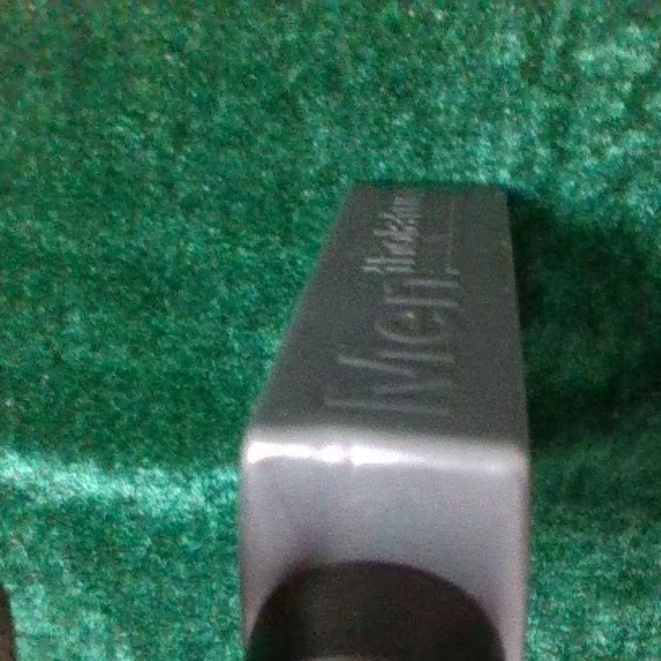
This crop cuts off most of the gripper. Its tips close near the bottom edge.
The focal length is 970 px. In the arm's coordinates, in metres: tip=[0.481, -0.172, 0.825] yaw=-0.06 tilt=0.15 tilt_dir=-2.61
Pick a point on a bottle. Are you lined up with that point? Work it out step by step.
Bottle: pixel (399, 341)
Spot straight below the gripper: (433, 320)
Error right in the picture ≈ -0.002 m
Error up in the picture ≈ 0.030 m (as if seen from straight overhead; perspective puts the point's pixel below the landing spot)
Picture right, in the arm's axes = (cos(yaw), sin(yaw)) = (cos(-0.06), sin(-0.06)) = (0.998, -0.060)
Picture up, in the arm's axes = (-sin(yaw), cos(yaw)) = (0.060, 0.998)
Move = error right · picture right + error up · picture up = -0.002 · (0.998, -0.060) + 0.030 · (0.060, 0.998) = (0.000, 0.030) m
Goal = tip + move = (0.481, -0.172) + (0.000, 0.030) = (0.481, -0.142) m
Distance to move = √(0.000² + 0.030²) = 0.030 m
Lined up (within 0.02 m)? 0.030 ≥ 0.02, so no
